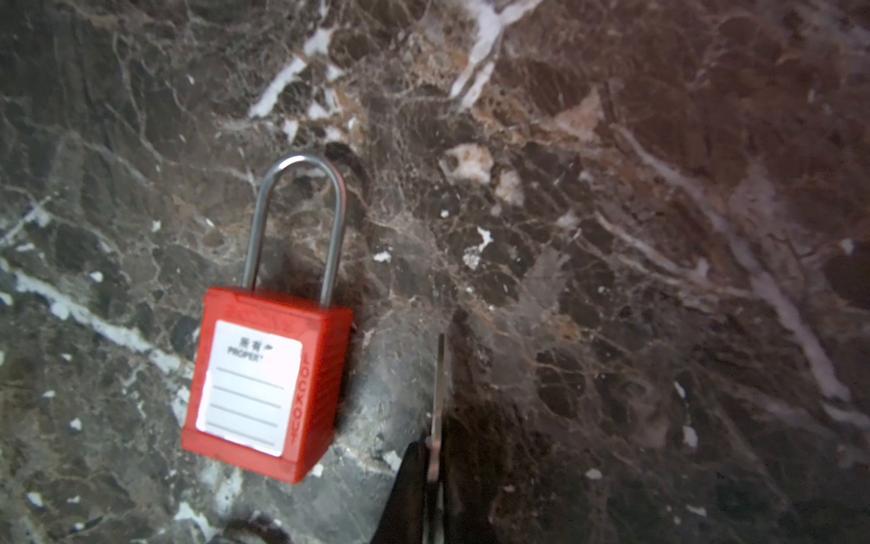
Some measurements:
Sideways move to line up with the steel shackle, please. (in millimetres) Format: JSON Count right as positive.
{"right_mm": -36}

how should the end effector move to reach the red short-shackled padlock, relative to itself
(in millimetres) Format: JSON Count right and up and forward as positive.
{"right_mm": -43, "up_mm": 35, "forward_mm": 8}

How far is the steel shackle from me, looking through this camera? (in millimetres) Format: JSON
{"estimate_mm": 96}

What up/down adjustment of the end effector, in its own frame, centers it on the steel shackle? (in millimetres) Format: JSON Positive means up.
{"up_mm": 76}

